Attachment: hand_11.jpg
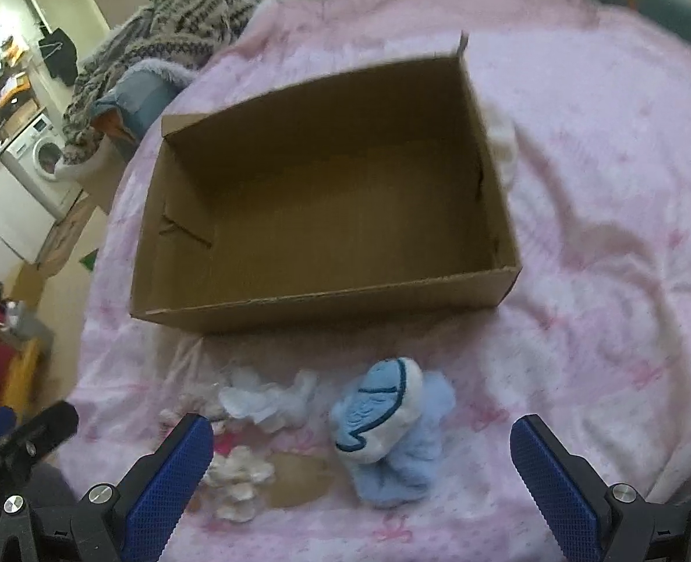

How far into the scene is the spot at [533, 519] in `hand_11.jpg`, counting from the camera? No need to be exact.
146 mm
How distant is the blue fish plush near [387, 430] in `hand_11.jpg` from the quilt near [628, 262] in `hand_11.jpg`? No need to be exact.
252 mm
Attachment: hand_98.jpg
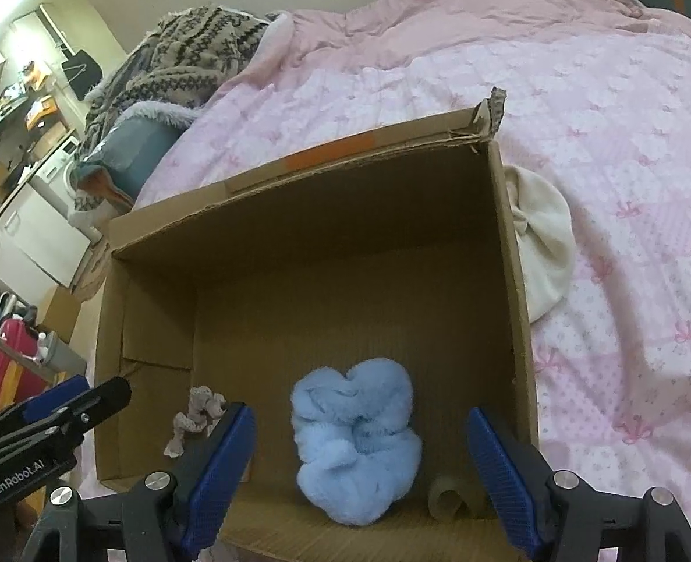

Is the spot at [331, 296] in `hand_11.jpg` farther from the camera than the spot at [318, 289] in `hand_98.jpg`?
no
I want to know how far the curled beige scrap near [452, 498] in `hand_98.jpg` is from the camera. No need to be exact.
159 mm
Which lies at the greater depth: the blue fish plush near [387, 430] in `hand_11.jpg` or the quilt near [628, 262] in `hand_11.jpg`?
the quilt
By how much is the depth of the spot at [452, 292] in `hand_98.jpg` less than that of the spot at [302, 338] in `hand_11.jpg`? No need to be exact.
65 mm
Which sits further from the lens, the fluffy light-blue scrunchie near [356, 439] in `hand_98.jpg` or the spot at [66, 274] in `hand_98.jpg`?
the spot at [66, 274] in `hand_98.jpg`
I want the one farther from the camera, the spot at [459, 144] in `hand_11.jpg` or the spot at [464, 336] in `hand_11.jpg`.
the spot at [459, 144] in `hand_11.jpg`
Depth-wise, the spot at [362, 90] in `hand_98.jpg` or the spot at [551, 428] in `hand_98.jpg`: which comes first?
the spot at [551, 428] in `hand_98.jpg`
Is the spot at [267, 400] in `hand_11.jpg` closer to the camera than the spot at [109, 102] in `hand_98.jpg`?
yes
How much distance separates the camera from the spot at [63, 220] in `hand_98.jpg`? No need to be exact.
2105 mm
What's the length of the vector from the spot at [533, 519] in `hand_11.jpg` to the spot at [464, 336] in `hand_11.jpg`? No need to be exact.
139 mm
